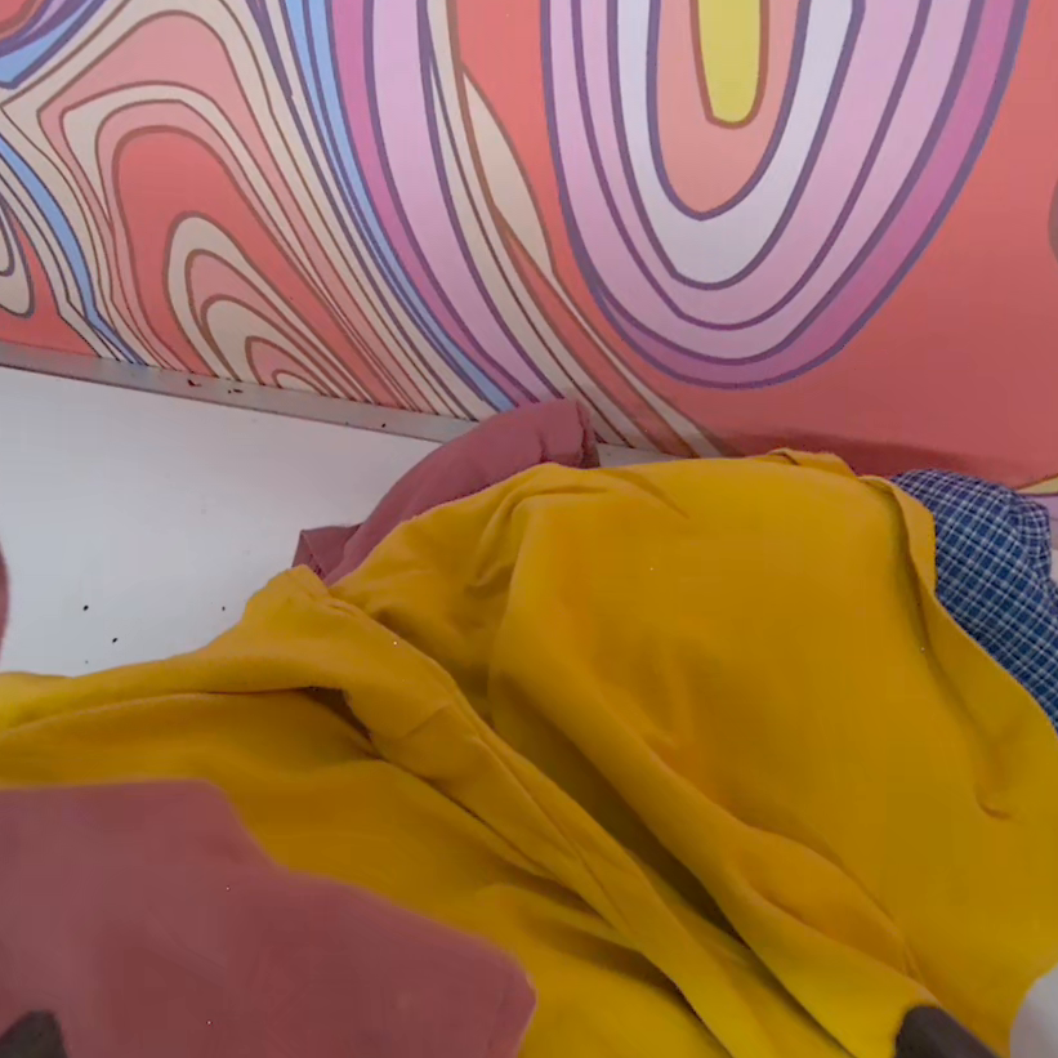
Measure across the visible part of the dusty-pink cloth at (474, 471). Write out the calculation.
Physical span ≈ 17.6 cm
Edges: (297, 550), (588, 421)
Apparent span = √((588 - 297)² + (550 - 421)²) = 318 px
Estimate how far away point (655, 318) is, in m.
0.464
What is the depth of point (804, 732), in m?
0.276
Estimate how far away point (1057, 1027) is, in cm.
32.7
